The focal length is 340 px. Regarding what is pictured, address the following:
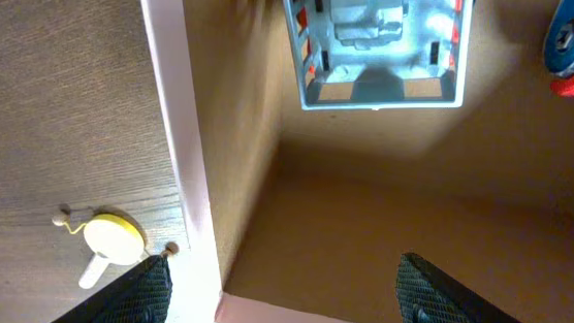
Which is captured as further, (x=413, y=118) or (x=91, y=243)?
(x=91, y=243)

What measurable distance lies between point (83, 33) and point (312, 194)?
0.524 feet

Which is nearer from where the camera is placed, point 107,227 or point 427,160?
point 427,160

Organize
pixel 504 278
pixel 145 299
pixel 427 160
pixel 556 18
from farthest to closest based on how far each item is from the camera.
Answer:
pixel 427 160
pixel 504 278
pixel 556 18
pixel 145 299

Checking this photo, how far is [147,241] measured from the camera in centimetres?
28.3

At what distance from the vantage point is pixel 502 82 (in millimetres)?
148

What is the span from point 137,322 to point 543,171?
18.6cm

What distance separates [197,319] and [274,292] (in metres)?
0.233

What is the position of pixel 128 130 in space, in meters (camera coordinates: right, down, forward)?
(-0.105, -0.021, 0.220)

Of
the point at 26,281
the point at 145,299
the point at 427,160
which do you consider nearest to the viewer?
the point at 145,299

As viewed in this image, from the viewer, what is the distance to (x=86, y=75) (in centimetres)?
20.4

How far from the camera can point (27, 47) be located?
0.204 meters

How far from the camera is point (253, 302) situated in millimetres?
137

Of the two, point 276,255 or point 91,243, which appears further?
point 91,243

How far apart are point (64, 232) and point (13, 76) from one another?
0.502 feet

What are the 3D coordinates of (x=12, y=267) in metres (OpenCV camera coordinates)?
(-0.310, 0.120, 0.377)

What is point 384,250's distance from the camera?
159 mm

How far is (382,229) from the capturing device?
16.9cm

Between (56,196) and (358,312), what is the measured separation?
0.269m

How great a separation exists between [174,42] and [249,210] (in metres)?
0.091

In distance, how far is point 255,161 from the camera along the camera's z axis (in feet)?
0.492

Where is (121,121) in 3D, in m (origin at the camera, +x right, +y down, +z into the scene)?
(-0.108, -0.026, 0.217)

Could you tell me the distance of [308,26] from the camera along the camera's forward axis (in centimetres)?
12.1
